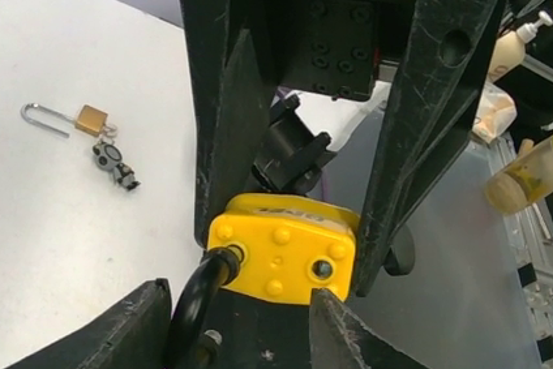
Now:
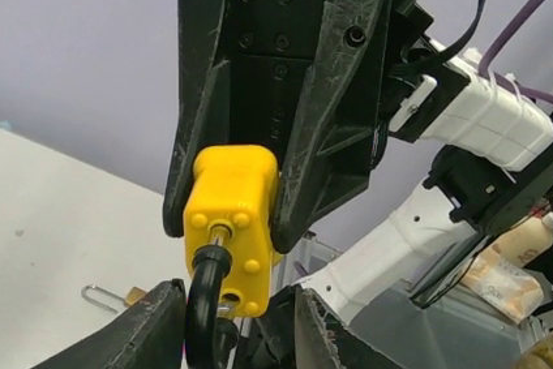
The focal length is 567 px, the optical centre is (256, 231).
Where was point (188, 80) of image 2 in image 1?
moved
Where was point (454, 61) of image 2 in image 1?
out of view
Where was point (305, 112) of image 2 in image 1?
moved
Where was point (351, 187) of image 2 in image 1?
moved
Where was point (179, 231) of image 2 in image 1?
moved
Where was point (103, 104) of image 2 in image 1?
out of view
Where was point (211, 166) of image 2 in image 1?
moved
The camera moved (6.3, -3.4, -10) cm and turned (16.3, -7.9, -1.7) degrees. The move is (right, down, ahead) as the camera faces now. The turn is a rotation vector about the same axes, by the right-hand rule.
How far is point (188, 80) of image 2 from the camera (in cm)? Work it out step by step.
Same point in image 1: it moved, so can't triangulate
Estimated depth ≈ 20.2 cm
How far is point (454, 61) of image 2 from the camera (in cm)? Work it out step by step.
Same point in image 1: out of view, so can't triangulate
Estimated depth ≈ 40.2 cm
